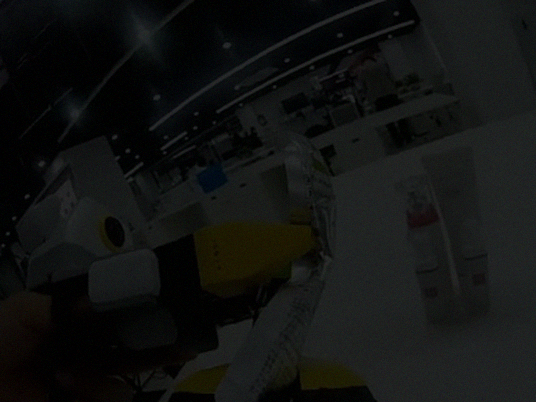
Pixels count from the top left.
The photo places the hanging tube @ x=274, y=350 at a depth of 0.09 m.
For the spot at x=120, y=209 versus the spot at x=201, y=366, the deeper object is the spot at x=120, y=209.
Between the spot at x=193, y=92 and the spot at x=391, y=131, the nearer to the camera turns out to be the spot at x=391, y=131.
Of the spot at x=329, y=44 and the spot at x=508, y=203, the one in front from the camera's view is the spot at x=508, y=203.
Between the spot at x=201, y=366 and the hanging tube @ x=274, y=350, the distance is 0.41 m.
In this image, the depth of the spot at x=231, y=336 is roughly 0.47 m.
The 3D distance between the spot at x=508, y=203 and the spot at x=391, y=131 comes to 3.83 m.
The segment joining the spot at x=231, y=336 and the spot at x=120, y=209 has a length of 4.65 m.
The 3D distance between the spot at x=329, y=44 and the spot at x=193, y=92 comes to 2.90 m.
